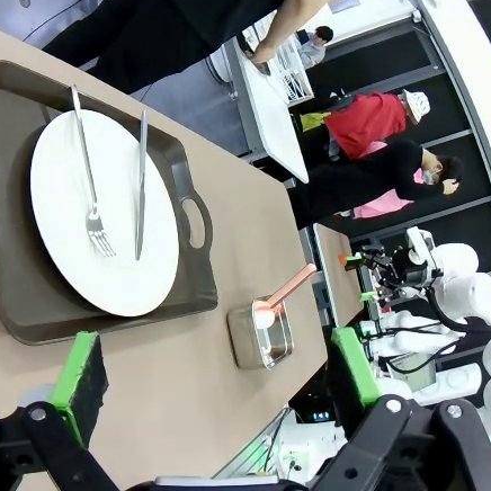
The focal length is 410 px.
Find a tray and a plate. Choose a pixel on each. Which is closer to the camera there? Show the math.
Tray: at (39, 308), depth ~ 36.6 cm
Plate: at (125, 287), depth ~ 46.4 cm
Comparison: 36.6 < 46.4
Closer: tray
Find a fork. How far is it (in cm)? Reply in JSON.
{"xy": [95, 229], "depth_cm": 44.8}
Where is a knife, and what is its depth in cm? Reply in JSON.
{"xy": [142, 139], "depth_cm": 56.0}
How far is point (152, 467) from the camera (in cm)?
42.2
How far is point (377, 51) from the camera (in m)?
4.117
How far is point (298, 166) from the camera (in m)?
1.723
